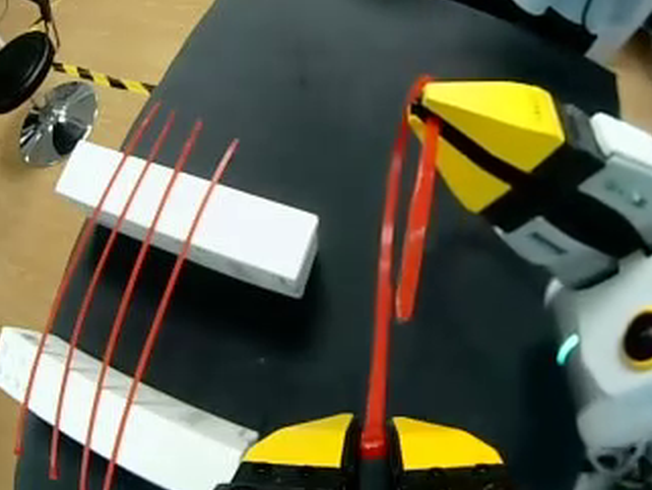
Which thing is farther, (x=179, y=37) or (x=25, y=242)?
(x=179, y=37)

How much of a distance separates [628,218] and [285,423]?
0.40 meters

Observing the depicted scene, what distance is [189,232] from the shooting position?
14.86 inches

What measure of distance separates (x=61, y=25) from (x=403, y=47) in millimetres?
1859

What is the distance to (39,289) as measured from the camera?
4.115 feet

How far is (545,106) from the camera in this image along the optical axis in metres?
0.13

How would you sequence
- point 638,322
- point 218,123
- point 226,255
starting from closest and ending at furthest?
point 638,322 → point 226,255 → point 218,123

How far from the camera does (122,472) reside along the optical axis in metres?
0.41

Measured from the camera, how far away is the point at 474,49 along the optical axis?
0.59 m

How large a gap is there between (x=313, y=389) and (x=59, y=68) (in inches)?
70.91

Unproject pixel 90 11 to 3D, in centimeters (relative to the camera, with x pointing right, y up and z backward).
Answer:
(-115.0, 107.2, -159.2)

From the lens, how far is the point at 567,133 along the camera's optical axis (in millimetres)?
126

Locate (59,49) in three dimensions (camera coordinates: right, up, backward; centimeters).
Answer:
(-122.8, 84.9, -152.3)

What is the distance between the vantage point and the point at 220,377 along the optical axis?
1.476ft

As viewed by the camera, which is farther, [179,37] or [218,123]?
[179,37]

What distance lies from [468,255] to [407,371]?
156 millimetres

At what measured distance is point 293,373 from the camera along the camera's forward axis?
45.4 cm

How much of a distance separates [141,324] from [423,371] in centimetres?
32.6

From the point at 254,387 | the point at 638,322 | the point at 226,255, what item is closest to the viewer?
the point at 638,322

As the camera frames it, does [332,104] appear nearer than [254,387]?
No

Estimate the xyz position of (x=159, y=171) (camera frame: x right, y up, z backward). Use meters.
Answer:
(-0.165, 0.070, -0.396)

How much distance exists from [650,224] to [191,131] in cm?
51.9

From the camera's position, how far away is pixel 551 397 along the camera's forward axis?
44.8 centimetres
